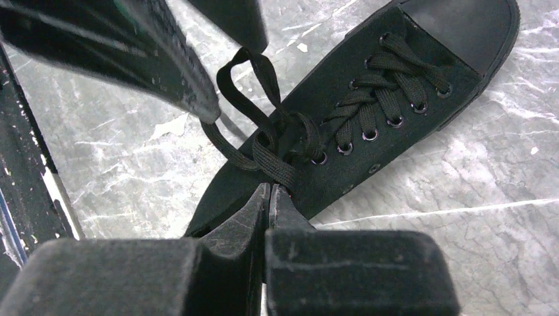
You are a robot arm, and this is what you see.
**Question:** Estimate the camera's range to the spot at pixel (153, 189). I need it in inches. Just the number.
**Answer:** 9.8

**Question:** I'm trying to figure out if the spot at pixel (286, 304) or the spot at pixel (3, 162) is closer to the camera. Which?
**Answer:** spot at pixel (286, 304)

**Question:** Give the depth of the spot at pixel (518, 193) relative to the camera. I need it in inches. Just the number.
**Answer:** 7.5

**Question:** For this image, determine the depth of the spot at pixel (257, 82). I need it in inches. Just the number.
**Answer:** 9.2

